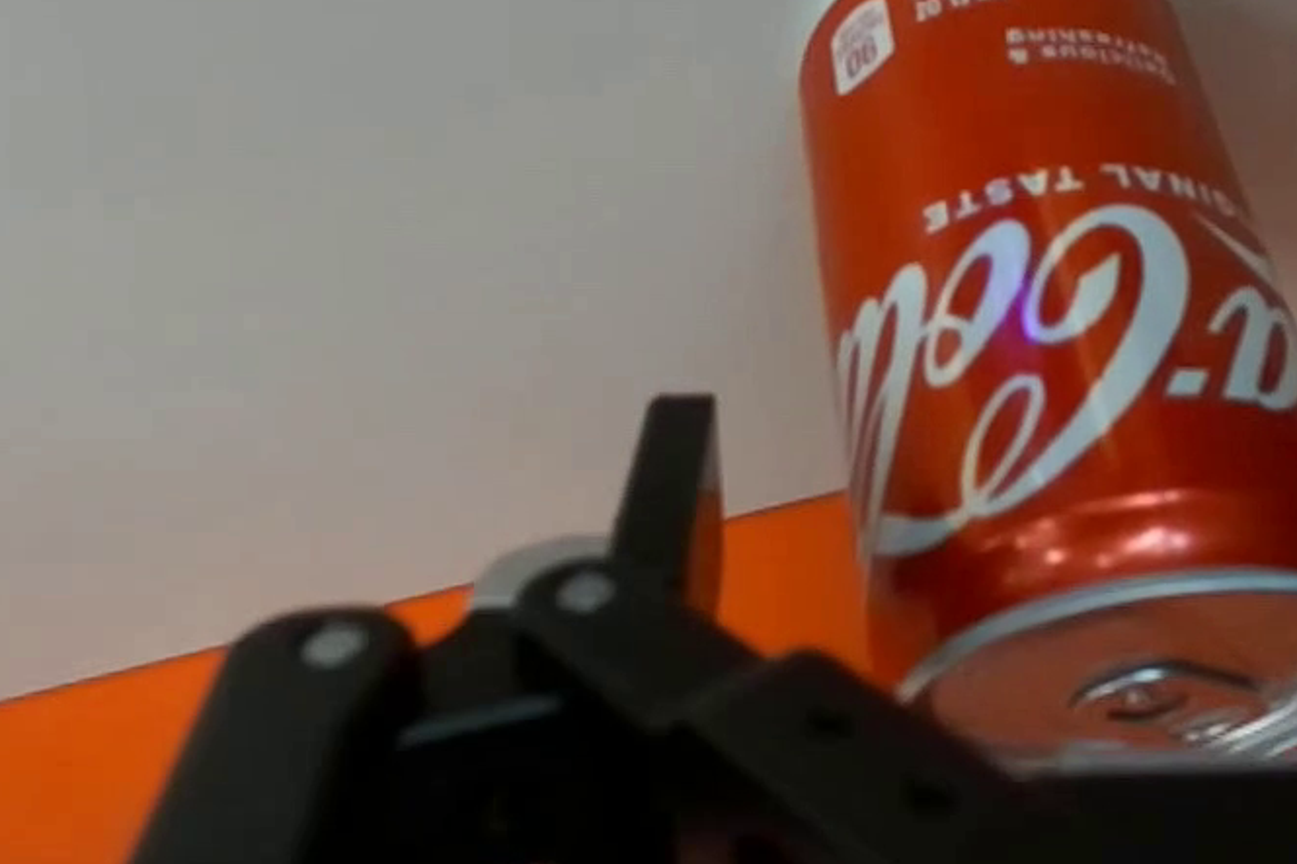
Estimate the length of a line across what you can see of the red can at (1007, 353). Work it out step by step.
Real size ≈ 5.3 cm
Edge pixels: (837, 377), (1293, 314)
Size in the image = √((1293 - 837)² + (377 - 314)²) = 460 px
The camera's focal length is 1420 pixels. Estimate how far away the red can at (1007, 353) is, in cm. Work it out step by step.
Depth = focal length · real size / size in the image = 1420 · 5.3 / 460 = 16.4 cm
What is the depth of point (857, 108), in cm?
18.8
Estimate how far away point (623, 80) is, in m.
0.215
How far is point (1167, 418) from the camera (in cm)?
14.4
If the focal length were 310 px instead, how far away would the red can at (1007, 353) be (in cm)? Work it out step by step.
Depth = focal length · real size / size in the image = 310 · 5.3 / 460 = 3.6 cm
